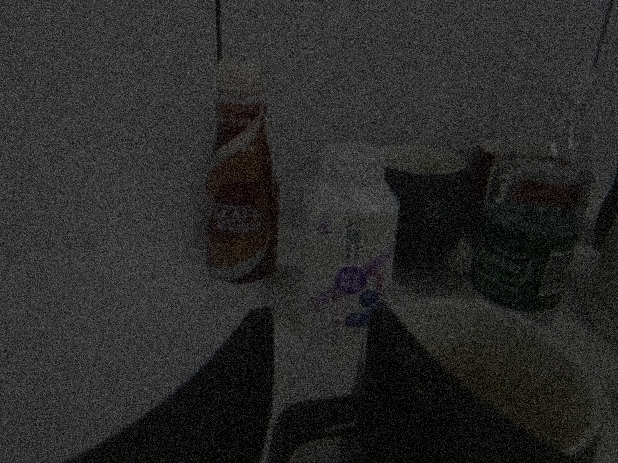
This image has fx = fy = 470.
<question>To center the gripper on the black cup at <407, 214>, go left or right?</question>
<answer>Confirmed: right.</answer>
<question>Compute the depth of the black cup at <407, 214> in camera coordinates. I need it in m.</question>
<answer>0.368 meters, roughly.</answer>
